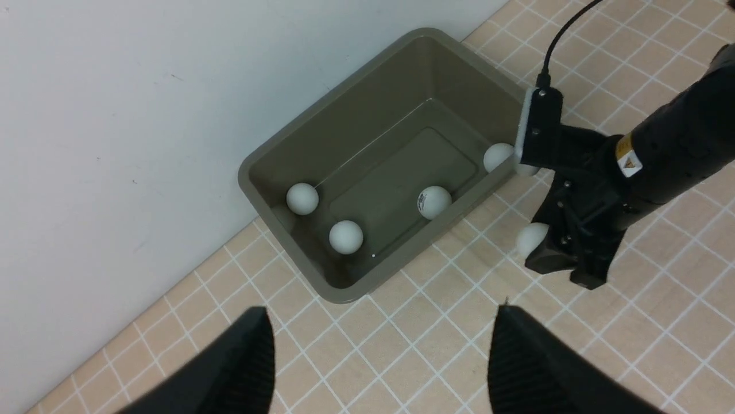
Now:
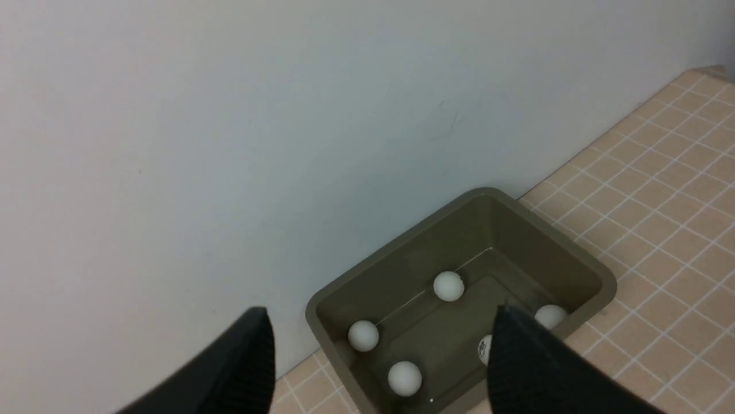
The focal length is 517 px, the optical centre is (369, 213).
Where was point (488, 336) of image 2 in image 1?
[429, 189]
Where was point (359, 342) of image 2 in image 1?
[298, 206]
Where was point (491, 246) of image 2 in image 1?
[431, 96]
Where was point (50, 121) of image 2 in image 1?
out of view
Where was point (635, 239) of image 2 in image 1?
[577, 79]
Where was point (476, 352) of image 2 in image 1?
[415, 205]
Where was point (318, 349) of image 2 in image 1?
[256, 217]
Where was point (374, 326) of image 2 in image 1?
[313, 189]
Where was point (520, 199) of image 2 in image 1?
[463, 41]
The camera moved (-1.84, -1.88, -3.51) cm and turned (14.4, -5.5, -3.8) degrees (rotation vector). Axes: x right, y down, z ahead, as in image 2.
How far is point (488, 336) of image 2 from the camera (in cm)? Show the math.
Same point in image 1: (429, 189)
Lens distortion: small
With the camera's turn undone = (429, 189) rotated by (-14.4, 5.5, 3.8) degrees = (479, 327)
Shift in x = 479 - 488 = -9 px, too small to triangulate
Depth by eye ≈ 64.0 cm
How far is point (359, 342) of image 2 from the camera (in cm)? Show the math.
Same point in image 1: (298, 206)
Lens distortion: small
With the camera's turn undone = (298, 206) rotated by (-14.4, 5.5, 3.8) degrees = (343, 335)
Shift in x = 343 - 359 = -16 px
Pixels from centre = 343 - 369 = -26 px
Depth = (focal length * move right - pixels from centre * move ahead) / shift = (517 * (-1.84) - (-26) * (-3.51)) / (-16) = (-951.28 - 91.26) / (-16) = -1042.54 / (-16) = 65.2 cm
